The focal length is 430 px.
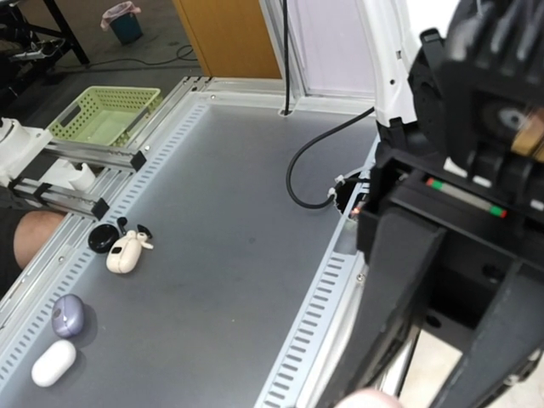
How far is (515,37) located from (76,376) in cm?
57.2

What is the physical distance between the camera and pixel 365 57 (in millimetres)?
659

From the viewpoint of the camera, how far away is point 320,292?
49.0cm

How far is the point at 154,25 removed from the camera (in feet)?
10.865

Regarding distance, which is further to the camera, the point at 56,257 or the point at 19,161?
the point at 19,161

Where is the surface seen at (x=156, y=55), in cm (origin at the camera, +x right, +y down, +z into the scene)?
(-77.5, -103.8, 289.1)

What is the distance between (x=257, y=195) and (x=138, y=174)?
241 millimetres

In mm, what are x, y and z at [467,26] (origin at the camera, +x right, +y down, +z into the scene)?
(39, -35, 77)

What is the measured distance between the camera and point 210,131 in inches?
29.90

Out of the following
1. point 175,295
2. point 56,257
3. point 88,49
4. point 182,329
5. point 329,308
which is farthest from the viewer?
point 88,49

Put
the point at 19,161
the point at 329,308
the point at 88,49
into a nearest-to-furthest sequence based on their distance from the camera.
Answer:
the point at 329,308 → the point at 19,161 → the point at 88,49

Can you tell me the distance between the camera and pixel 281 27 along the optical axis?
65.8cm

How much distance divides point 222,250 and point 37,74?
3179 millimetres

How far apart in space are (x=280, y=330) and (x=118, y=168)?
17.71 inches

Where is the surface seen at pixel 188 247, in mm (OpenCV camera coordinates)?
(-110, 60, 593)

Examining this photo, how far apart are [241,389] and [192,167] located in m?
0.382

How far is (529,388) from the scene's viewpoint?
35.5cm

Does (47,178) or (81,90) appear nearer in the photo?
(47,178)

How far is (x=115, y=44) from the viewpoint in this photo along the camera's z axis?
3265 millimetres

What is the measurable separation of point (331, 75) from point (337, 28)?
0.304ft

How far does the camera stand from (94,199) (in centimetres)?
68.1

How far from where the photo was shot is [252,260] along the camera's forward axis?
54.8 cm

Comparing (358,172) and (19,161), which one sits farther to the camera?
(19,161)
